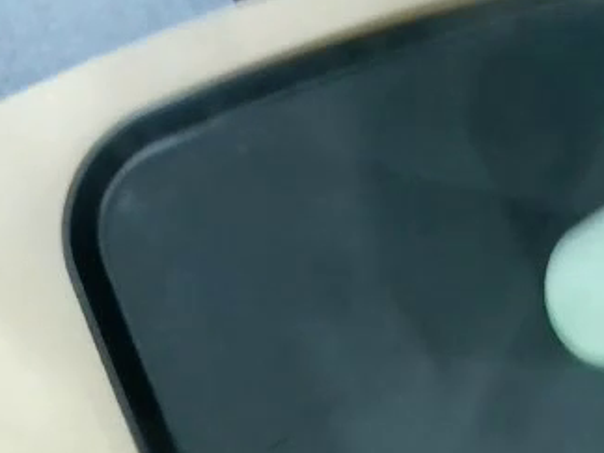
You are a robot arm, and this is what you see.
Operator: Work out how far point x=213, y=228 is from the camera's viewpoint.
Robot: 11.6 inches from the camera.
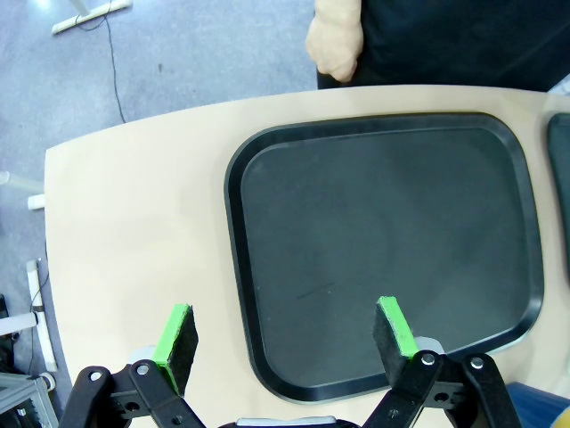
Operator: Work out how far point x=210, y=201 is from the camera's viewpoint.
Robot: 11.8 inches from the camera.
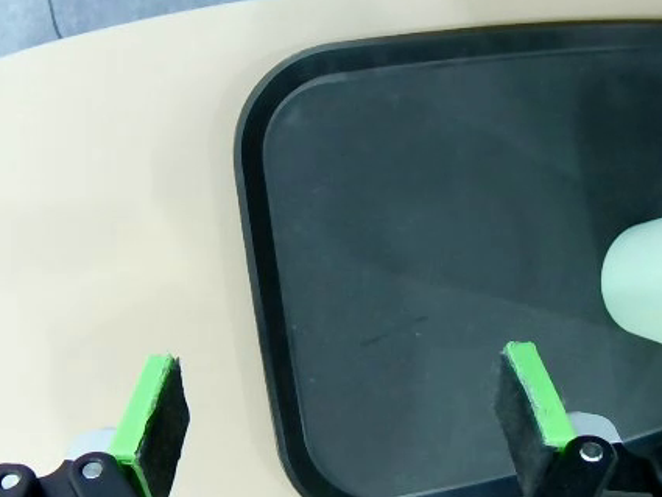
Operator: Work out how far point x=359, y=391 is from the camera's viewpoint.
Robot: 11.6 inches from the camera.
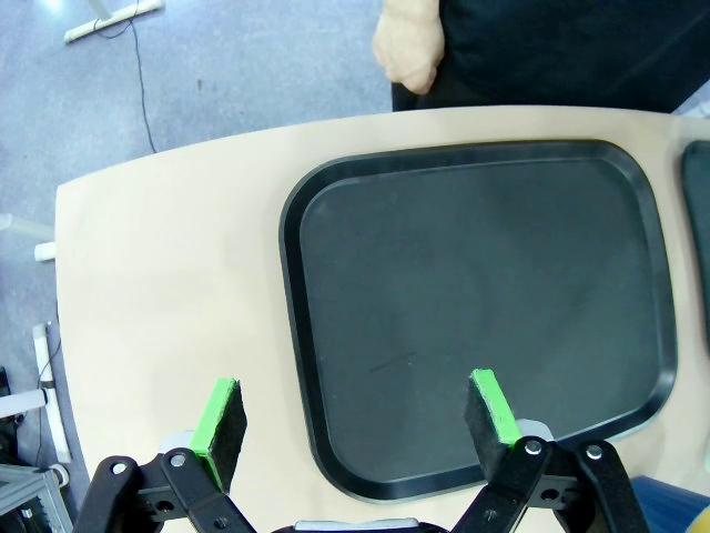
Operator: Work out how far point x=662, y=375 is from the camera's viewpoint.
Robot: 11.6 inches from the camera.
